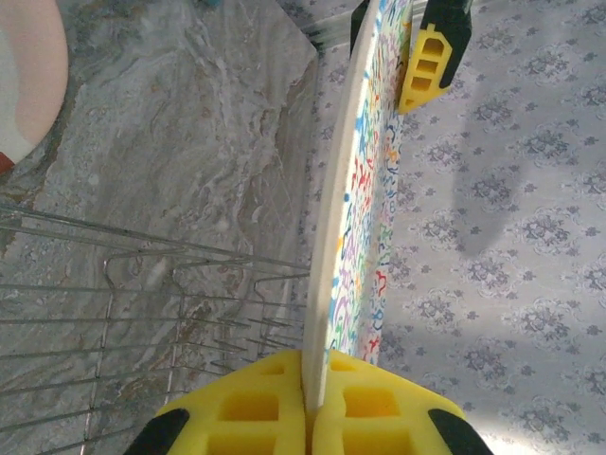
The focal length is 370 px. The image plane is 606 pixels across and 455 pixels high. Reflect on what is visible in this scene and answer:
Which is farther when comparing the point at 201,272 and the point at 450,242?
the point at 450,242

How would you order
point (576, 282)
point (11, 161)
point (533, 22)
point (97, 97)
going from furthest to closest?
point (533, 22) → point (576, 282) → point (97, 97) → point (11, 161)

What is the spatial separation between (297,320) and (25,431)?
396mm

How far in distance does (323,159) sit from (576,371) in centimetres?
47.0

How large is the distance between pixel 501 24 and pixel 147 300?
62.0 centimetres

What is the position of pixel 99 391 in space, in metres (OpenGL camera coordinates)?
(-0.193, -0.154, -0.345)

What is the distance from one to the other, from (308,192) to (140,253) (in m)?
0.353

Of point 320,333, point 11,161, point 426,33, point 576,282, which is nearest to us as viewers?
point 320,333

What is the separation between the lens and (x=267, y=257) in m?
0.561

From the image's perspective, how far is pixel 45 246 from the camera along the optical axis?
12.07 inches

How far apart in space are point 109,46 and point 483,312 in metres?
0.530

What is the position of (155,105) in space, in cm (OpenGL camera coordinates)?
(-15.9, 13.1, -39.4)

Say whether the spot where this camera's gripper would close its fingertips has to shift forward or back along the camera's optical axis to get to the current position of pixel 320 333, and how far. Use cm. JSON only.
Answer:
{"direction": "back", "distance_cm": 2.4}

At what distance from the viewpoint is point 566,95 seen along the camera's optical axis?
0.487 metres

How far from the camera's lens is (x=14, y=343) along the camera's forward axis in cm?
28.9

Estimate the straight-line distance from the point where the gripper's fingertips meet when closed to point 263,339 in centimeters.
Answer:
47.8

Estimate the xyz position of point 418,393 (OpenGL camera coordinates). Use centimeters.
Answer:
(2.1, -3.0, -6.8)

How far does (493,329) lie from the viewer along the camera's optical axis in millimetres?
478

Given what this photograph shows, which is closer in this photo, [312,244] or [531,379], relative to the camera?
[531,379]

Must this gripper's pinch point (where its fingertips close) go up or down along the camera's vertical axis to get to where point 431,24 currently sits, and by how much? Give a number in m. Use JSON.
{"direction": "up", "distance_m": 0.135}

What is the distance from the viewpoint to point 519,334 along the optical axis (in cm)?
46.3

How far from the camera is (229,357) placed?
0.493 metres

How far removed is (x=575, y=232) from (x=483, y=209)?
0.110m

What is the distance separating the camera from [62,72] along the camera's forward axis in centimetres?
30.8

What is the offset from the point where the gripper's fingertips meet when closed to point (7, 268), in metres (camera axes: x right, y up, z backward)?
(-0.232, 0.004, -0.191)

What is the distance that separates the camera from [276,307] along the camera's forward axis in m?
0.581
